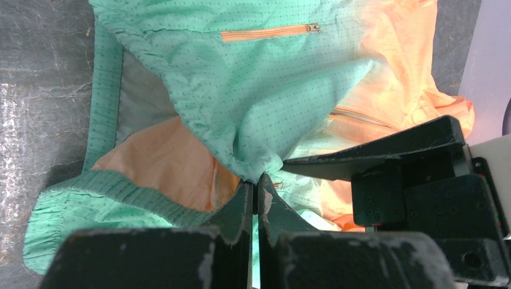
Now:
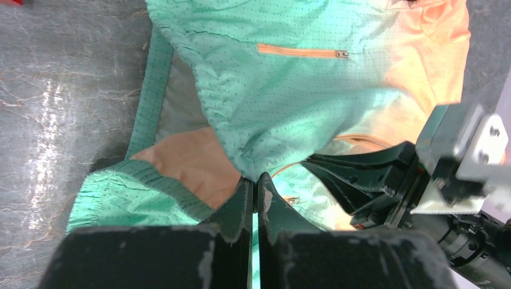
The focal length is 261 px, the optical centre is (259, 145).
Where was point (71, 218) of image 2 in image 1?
[27, 239]
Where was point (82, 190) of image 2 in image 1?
[37, 208]
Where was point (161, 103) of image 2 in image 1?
[118, 97]
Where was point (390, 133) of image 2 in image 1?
[367, 105]
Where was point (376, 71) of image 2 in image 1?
[350, 41]
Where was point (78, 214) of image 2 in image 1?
[35, 233]
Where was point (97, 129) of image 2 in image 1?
[45, 133]
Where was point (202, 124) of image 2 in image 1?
[169, 116]
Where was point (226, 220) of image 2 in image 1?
on the gripper
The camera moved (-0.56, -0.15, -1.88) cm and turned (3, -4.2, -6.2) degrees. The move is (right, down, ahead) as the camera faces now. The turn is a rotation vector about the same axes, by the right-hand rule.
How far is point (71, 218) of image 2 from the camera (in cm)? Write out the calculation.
Match in image 1: (27, 239)
Lens distortion: small
Corrected for the turn = (27, 239) rotated by (-3, 4.2, 6.2) degrees = (47, 225)
Parallax in x = 47 − 71 = -24 px
Pixels from centre = 47 − 259 = -212 px
Depth = (focal length × move right − pixels from centre × move ahead) ÷ parallax = (261 × (-0.56) − (-212) × (-1.88)) ÷ (-24) = (-146.16 − 398.56) ÷ (-24) = -544.72 ÷ (-24) = 22.7 cm
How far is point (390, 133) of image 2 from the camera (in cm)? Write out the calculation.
Match in image 1: (367, 105)
Lens distortion: small
Corrected for the turn = (367, 105) rotated by (-3, 4.2, 6.2) degrees = (393, 131)
Parallax in x = 393 − 390 = 3 px, too small to triangulate
Depth ≈ 43.5 cm
